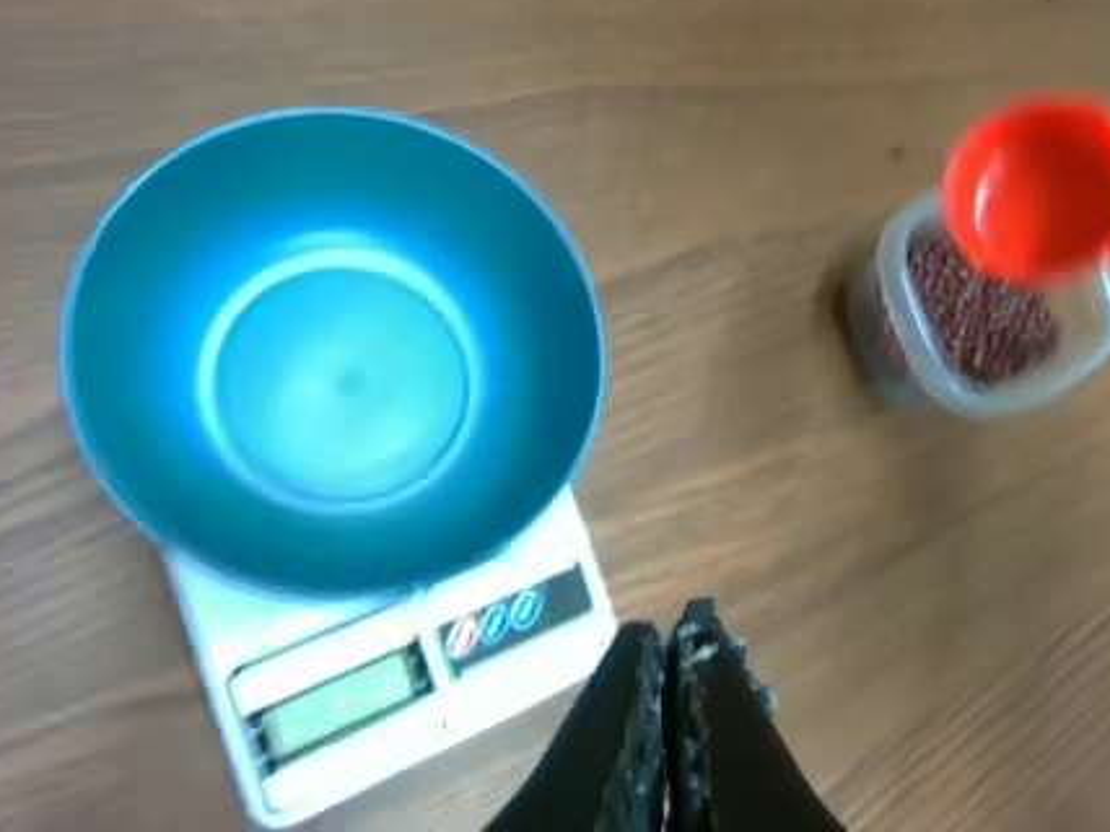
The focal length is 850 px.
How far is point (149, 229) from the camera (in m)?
0.27
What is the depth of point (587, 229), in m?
0.44
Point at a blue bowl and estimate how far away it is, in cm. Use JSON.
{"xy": [333, 361], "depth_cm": 33.0}
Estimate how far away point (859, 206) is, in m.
0.52
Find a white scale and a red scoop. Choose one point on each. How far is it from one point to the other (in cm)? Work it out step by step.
White scale: pixel (351, 680), depth ~ 32.3 cm
Red scoop: pixel (1049, 208), depth ~ 29.8 cm
Gap across the image ~ 31.3 cm
Depth gap = 32.3 - 29.8 = 2.5 cm
Distance = sqrt(gap across the image**2 + depth gap**2) = sqrt(31.3**2 + 2.5**2) = 31.4 cm
